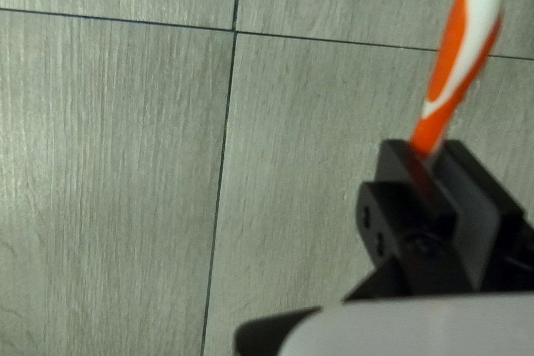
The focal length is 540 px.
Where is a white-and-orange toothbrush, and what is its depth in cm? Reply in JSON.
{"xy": [474, 18], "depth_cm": 11.6}
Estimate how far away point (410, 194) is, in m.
0.13
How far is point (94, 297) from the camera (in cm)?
38.7
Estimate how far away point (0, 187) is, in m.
0.36
